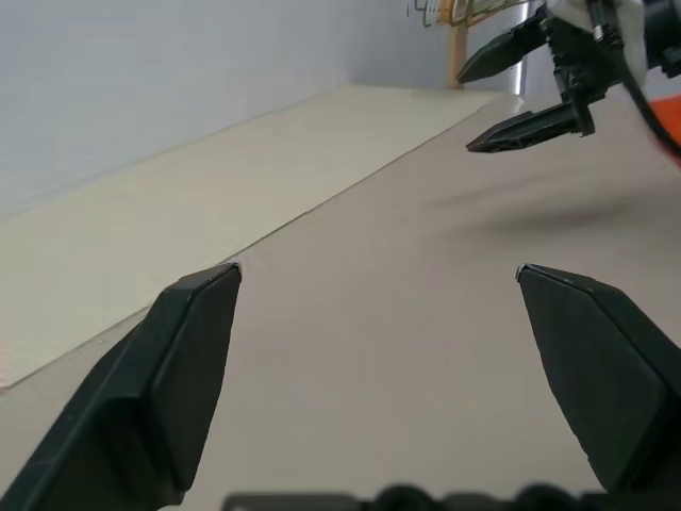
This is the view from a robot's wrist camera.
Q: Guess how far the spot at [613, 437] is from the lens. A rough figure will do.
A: 3 inches
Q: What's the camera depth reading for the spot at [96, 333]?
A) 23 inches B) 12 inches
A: B) 12 inches
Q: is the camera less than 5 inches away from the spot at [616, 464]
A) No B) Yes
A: B) Yes
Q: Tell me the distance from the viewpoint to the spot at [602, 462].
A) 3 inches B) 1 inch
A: A) 3 inches
